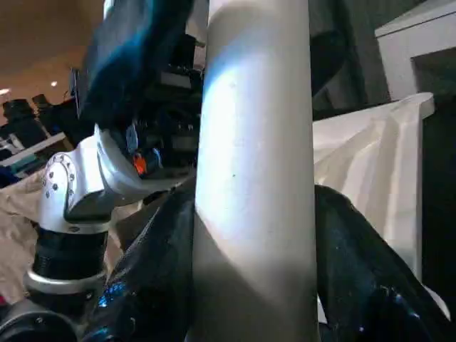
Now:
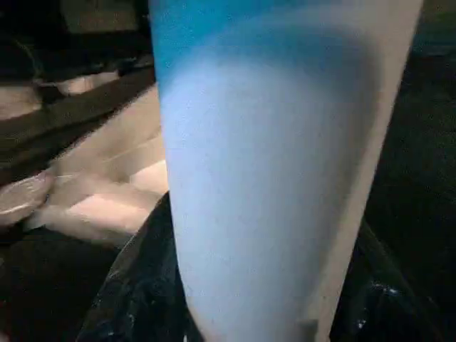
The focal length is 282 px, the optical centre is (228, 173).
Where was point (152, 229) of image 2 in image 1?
on the gripper
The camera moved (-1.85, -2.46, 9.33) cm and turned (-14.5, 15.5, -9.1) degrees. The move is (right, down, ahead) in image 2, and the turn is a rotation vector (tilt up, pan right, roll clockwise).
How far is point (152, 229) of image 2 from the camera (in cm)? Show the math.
Match in image 1: it moves with the camera, so can't triangulate
Estimated depth ≈ 7.1 cm
